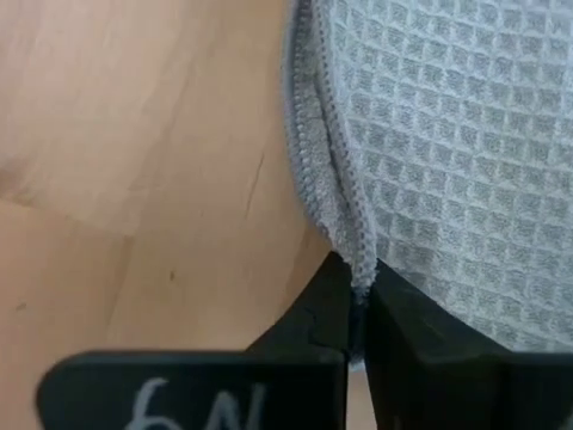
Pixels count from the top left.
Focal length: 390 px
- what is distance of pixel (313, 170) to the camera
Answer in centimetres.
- 11.4 cm.
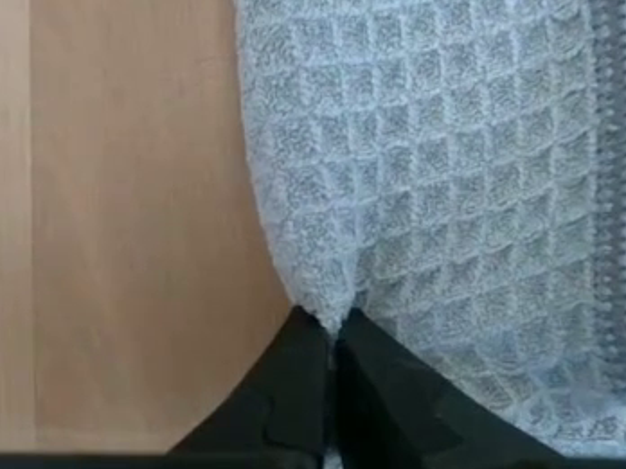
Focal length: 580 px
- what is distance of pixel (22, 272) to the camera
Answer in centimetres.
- 10.0 cm.
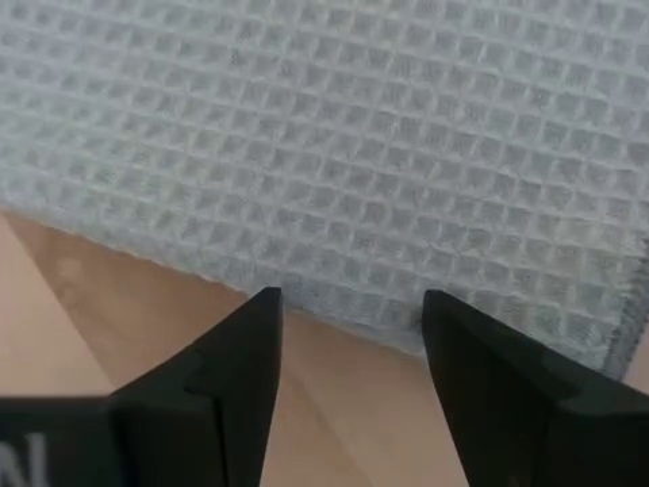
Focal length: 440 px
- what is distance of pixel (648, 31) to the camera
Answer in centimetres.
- 11.1 cm.
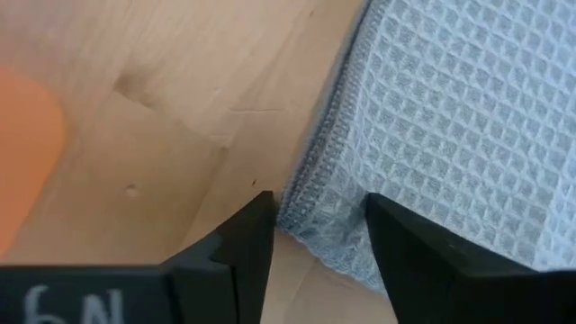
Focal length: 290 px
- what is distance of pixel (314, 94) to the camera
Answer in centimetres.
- 10.8 cm.
